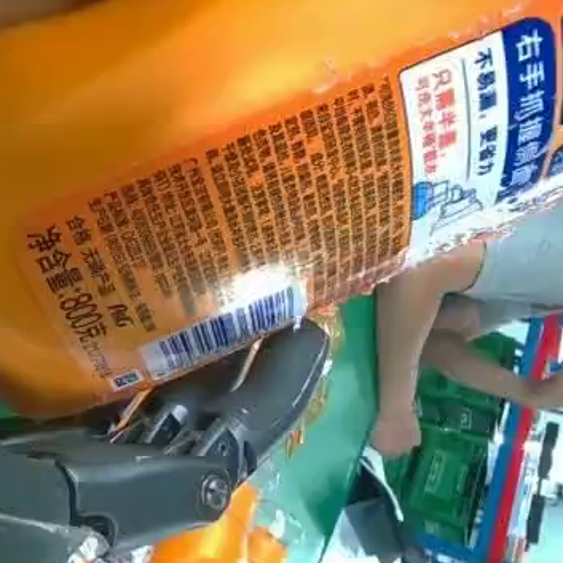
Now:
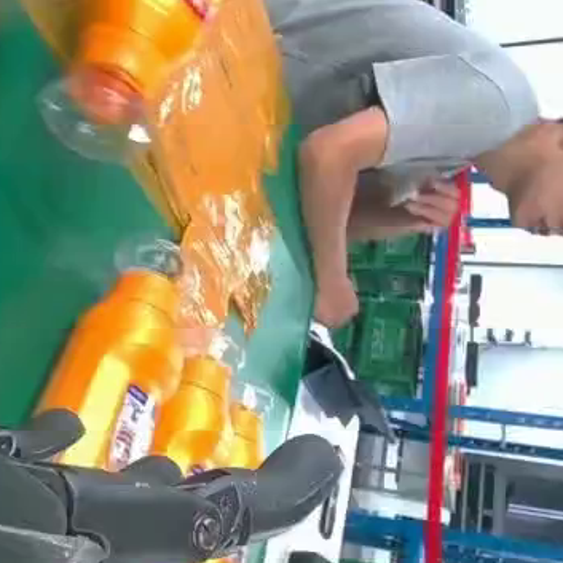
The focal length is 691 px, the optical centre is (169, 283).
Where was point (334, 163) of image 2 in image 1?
[419, 282]
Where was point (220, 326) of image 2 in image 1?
hidden
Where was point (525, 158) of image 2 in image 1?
out of view
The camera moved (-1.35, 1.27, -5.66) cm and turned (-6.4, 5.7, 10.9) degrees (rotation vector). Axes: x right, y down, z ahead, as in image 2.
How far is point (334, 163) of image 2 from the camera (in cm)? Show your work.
In image 1: (419, 282)
Lens distortion: small
Corrected for the turn = (419, 282) rotated by (6.4, -5.7, -10.9) degrees = (334, 166)
Disparity in y = 166 - 163 = 3 px, too small to triangulate
Depth ≈ 88.2 cm
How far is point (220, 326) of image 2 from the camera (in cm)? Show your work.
In image 1: hidden, so can't triangulate
Depth ≈ 68.4 cm
